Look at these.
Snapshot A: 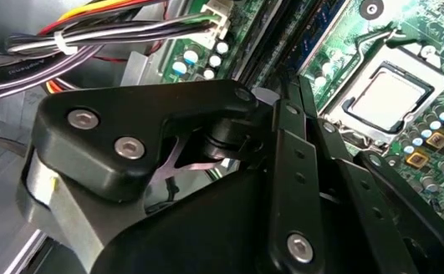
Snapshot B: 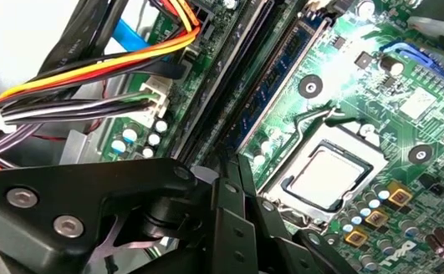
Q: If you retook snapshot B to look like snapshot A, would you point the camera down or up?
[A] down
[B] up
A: A
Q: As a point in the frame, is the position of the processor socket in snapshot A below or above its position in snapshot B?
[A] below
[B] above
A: B
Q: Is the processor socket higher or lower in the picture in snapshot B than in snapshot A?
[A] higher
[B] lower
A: B
